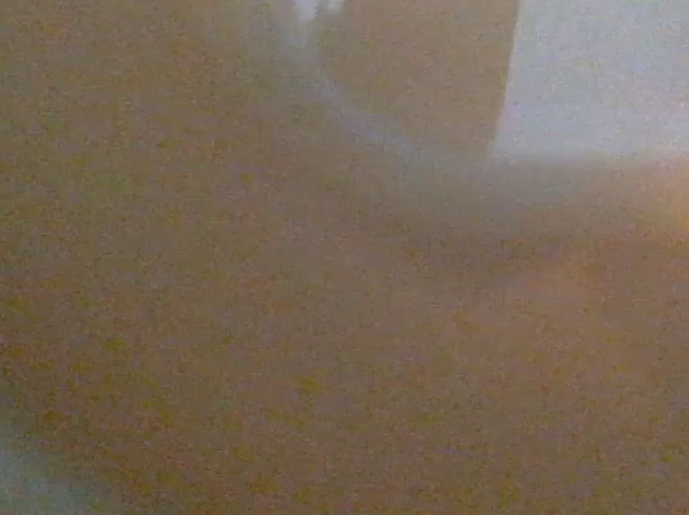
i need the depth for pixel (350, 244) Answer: Roughly 9.1 centimetres from the viewpoint.
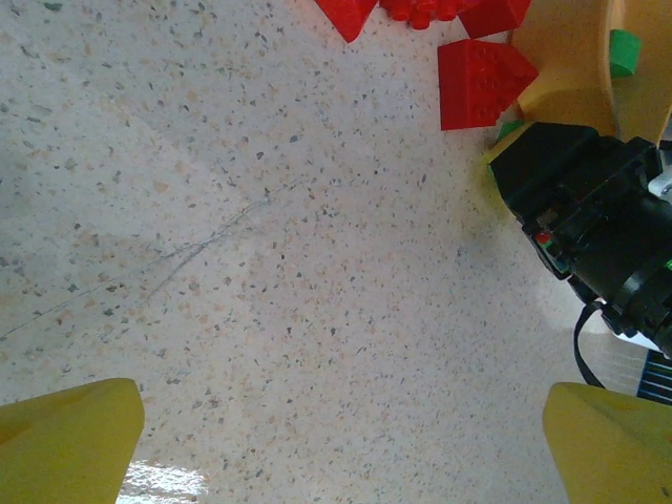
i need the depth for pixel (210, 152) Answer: Roughly 15.6 centimetres from the viewpoint.
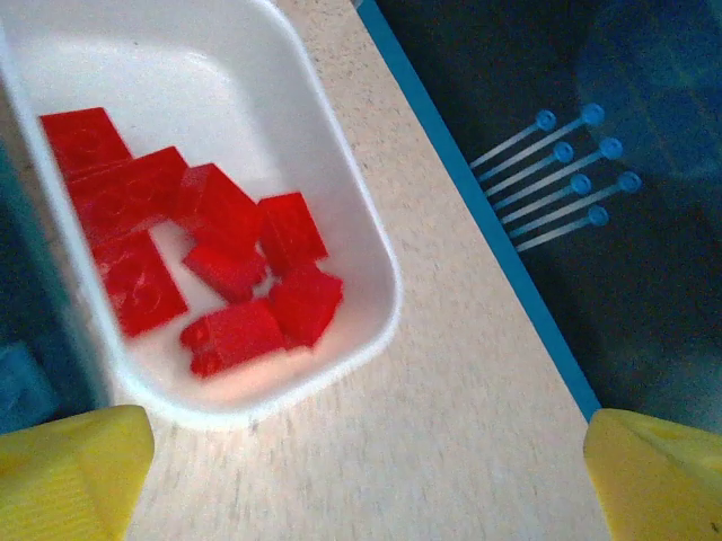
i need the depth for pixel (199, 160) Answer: Roughly 27.6 centimetres from the viewpoint.
